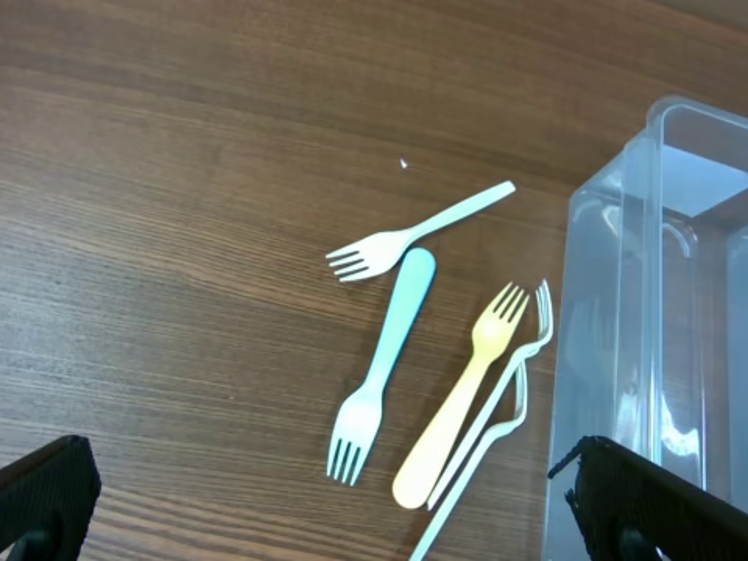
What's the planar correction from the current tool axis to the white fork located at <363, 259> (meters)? Right: 0.018 metres / down: 0.063 metres
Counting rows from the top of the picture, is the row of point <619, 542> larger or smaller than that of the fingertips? Larger
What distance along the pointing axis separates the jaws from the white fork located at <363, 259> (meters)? 0.239 metres
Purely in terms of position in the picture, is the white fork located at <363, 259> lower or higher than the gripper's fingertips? Higher
